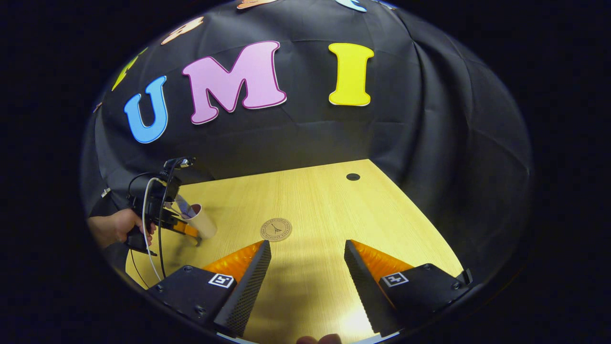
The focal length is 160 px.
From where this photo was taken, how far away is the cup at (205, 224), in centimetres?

33.5

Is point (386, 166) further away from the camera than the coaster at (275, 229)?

Yes

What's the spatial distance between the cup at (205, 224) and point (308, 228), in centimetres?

28.5

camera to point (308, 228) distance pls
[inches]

14.5

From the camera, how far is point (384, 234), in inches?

12.1

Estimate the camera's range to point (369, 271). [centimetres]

8.1

